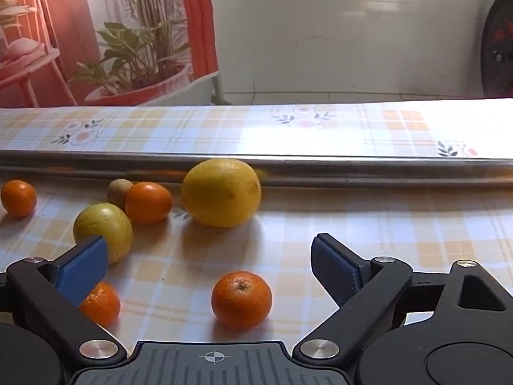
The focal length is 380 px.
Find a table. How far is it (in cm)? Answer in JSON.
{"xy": [404, 232], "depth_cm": 26.0}
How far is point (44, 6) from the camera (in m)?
0.86
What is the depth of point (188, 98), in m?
1.24
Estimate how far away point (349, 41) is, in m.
1.29
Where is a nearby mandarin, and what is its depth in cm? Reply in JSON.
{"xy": [241, 299], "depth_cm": 21.1}
